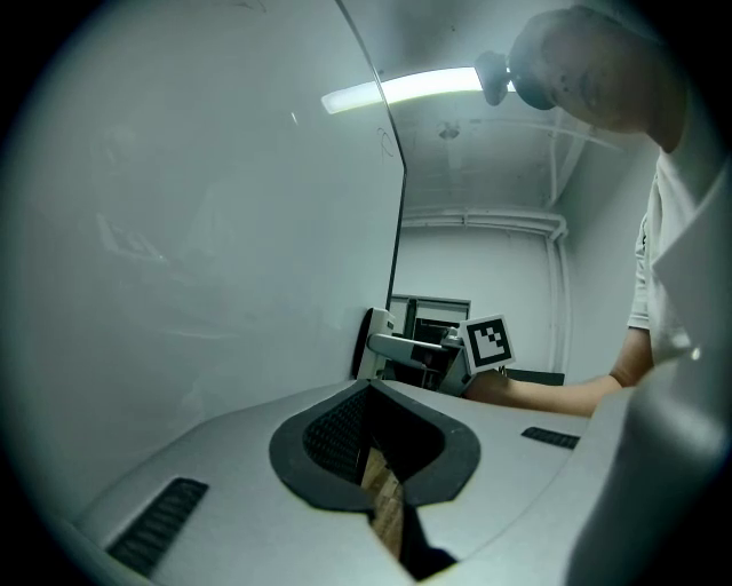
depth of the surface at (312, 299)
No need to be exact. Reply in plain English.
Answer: About 15 centimeters from the camera.
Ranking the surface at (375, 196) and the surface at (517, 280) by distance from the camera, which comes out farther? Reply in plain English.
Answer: That's the surface at (517, 280).
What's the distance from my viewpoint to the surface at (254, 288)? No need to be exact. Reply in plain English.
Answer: Close to 10 centimeters.
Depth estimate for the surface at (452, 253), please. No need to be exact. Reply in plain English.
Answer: The camera is 232 centimeters from the surface at (452, 253).
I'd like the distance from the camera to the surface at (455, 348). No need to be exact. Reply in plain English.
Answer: That's 19 centimeters.
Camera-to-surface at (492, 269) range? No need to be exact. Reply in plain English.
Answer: It's about 204 centimeters away.
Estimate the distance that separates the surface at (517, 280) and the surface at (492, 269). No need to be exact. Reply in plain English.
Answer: My estimate is 38 centimeters.
